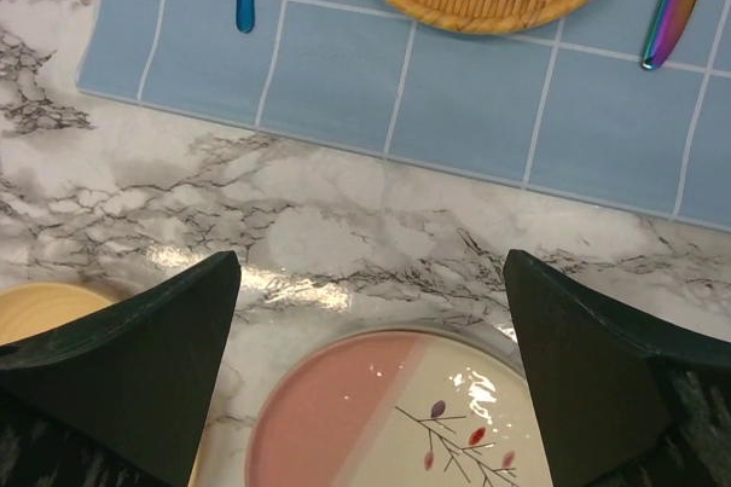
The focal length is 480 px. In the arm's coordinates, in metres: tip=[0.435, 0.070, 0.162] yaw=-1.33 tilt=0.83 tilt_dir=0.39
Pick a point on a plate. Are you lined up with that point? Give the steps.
Plate: pixel (389, 407)
Spot straight below the gripper: (417, 219)
Error right in the image ~ -0.015 m
Error up in the image ~ -0.113 m
Image right, in the arm's axes = (cos(yaw), sin(yaw)) = (cos(-1.33), sin(-1.33)) = (0.238, -0.971)
Image up, in the arm's axes = (-sin(yaw), cos(yaw)) = (0.971, 0.238)
Move = error right * image right + error up * image up = -0.015 * (0.238, -0.971) + (-0.113) * (0.971, 0.238) = (-0.113, -0.012) m
Target = tip + move = (0.435, 0.070) + (-0.113, -0.012) = (0.322, 0.058) m
Distance to move = sqrt((-0.113)**2 + (-0.012)**2) = 0.114 m
Lined up (within 0.02 m)? 0.114 >= 0.02, so no
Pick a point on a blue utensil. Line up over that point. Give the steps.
Blue utensil: pixel (244, 12)
Spot straight below the gripper: (417, 219)
Error right in the image ~ -0.106 m
Error up in the image ~ 0.130 m
Image right, in the arm's axes = (cos(yaw), sin(yaw)) = (cos(-1.33), sin(-1.33)) = (0.238, -0.971)
Image up, in the arm's axes = (-sin(yaw), cos(yaw)) = (0.971, 0.238)
Move = error right * image right + error up * image up = -0.106 * (0.238, -0.971) + 0.130 * (0.971, 0.238) = (0.101, 0.134) m
Target = tip + move = (0.435, 0.070) + (0.101, 0.134) = (0.536, 0.204) m
Distance to move = sqrt(0.101**2 + 0.134**2) = 0.168 m
Lined up before the move (within 0.02 m)? 0.168 >= 0.02, so no
